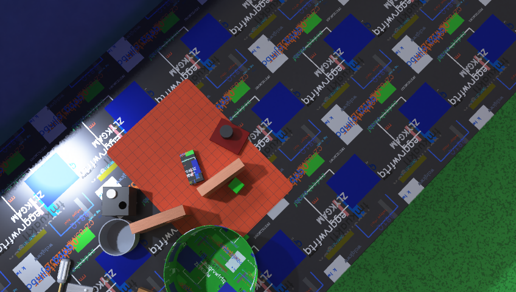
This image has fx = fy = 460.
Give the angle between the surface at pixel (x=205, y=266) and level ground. 0°
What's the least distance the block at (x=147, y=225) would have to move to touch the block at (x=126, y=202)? 2.4 centimetres
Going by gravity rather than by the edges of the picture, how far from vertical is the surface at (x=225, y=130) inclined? 90°
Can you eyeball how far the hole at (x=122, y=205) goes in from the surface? 3.6 centimetres
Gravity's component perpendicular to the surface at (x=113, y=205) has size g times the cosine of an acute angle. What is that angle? 0°
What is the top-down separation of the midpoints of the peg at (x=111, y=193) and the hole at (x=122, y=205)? 3.9 centimetres
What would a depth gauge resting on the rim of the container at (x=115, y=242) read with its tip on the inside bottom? 5.0 centimetres
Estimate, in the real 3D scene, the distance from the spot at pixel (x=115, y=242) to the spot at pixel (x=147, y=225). 15.5 centimetres
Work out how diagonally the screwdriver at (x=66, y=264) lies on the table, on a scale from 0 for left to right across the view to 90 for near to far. 81°
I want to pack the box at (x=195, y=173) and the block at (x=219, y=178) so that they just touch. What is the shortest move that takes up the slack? 1.4 centimetres
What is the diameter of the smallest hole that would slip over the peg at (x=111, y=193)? 2.2 centimetres
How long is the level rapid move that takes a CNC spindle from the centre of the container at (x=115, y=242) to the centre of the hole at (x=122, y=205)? 7.6 centimetres
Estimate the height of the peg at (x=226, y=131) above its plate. 3.1 centimetres
